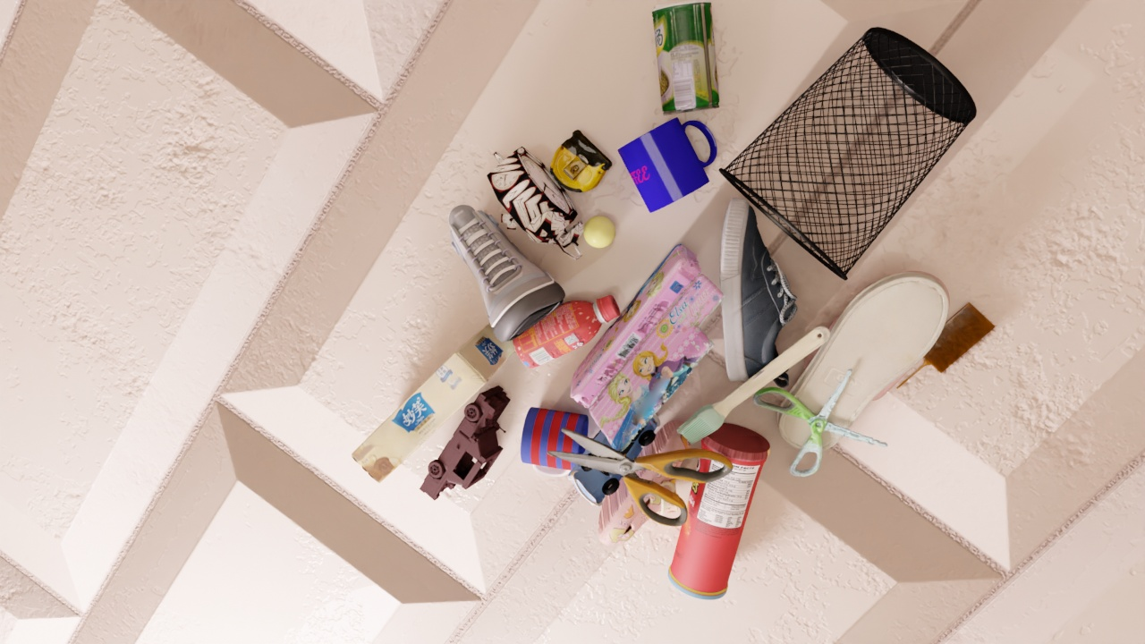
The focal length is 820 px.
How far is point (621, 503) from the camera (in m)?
1.028
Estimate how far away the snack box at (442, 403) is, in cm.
105.6
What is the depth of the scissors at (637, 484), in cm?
97.3
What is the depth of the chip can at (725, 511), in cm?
105.7
